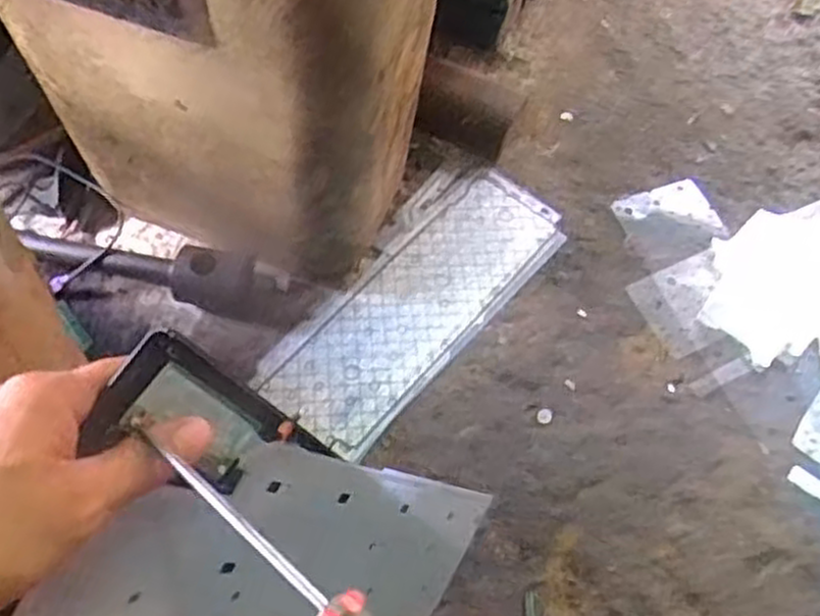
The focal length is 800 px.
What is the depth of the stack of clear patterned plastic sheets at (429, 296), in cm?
84.6
